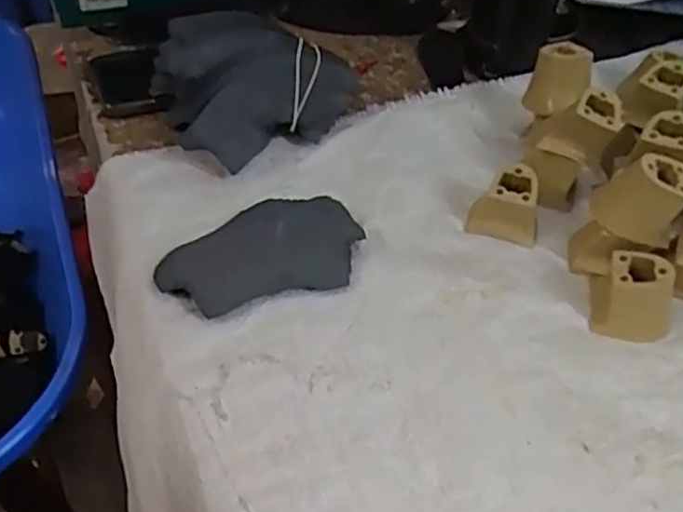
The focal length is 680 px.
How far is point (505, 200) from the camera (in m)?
0.416
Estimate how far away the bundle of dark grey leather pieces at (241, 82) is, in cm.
48.8
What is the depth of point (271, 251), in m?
0.405
